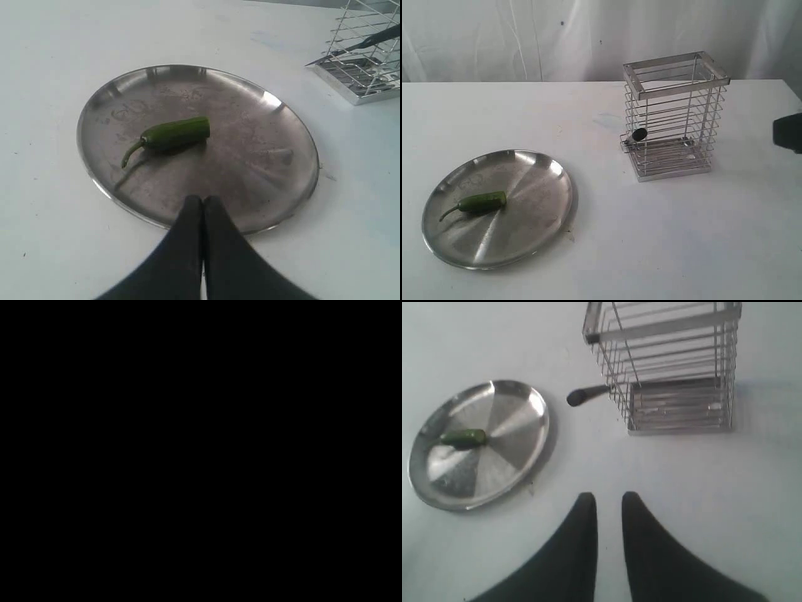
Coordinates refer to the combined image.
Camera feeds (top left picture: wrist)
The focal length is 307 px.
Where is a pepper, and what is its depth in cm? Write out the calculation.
Position in the image: (175, 133)
Endpoints: (128, 150), (210, 123)
Apparent size = sqrt((210 - 128)**2 + (150 - 123)**2) = 86 px
Real size ~ 9.0 cm
Depth = focal length * real size / apparent size = 307 * 9.0 / 86 = 32.1 cm
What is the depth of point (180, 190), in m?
0.286
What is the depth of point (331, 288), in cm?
24.3
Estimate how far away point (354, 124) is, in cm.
42.9
